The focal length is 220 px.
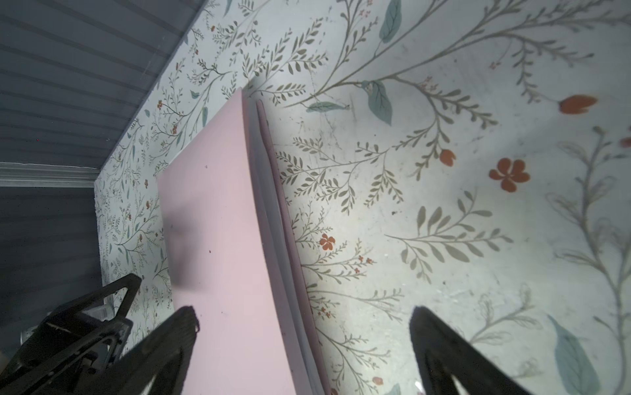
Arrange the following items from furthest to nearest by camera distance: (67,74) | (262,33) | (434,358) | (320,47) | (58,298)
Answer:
(58,298), (67,74), (262,33), (320,47), (434,358)

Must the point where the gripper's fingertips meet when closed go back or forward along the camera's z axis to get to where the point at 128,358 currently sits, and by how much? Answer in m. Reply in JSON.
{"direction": "back", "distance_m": 0.030}

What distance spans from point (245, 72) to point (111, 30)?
0.276m

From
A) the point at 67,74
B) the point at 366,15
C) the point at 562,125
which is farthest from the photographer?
the point at 67,74

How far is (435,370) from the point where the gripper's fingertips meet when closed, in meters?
0.052

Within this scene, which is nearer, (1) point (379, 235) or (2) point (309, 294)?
(1) point (379, 235)

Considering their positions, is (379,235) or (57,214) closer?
(379,235)

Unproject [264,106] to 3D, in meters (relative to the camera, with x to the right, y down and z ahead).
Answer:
(-0.043, -0.087, 0.239)

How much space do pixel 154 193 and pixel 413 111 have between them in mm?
443

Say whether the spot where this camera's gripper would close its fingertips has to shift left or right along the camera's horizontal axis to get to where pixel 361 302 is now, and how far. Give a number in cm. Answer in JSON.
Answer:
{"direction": "right", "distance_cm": 4.6}

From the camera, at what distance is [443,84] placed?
141mm

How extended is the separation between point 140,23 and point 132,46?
48 mm

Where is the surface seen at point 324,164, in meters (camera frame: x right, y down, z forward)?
(0.018, -0.023, 0.194)

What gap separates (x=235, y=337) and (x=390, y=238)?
18.1 centimetres

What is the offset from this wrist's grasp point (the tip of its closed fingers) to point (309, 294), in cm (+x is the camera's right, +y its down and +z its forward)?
(0.6, 3.8, 11.0)

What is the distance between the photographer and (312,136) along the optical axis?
20.2cm

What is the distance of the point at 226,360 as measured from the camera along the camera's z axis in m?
0.238

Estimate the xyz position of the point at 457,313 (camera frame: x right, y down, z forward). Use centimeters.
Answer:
(9.6, 7.1, 13.7)

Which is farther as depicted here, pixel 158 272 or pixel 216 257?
pixel 158 272

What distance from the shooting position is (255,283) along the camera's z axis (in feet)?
0.659

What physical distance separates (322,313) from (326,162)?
0.125m

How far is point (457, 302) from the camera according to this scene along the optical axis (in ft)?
0.451

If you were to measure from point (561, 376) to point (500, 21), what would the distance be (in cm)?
17.9

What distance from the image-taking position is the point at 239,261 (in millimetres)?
216

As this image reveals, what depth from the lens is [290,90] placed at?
21.7 centimetres

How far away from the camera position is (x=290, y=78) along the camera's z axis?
21.7 cm

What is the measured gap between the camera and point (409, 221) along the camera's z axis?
0.504 ft
